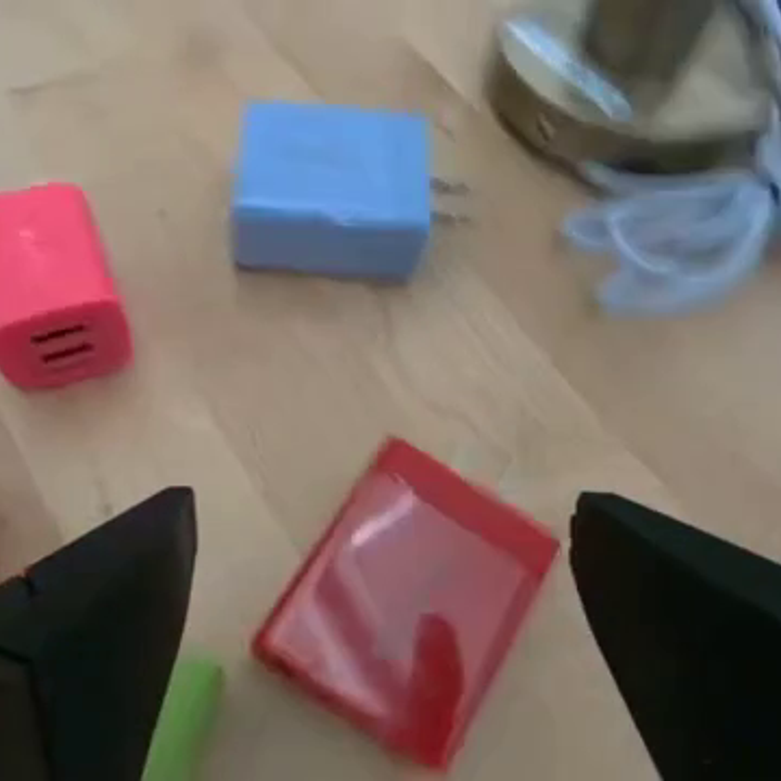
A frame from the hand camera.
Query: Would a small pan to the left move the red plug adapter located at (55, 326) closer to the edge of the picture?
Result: no
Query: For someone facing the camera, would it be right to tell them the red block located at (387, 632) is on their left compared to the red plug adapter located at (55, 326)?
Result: yes
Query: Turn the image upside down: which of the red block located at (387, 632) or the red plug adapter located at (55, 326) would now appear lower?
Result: the red plug adapter
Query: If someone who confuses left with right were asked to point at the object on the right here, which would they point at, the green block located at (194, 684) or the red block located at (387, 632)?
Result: the green block
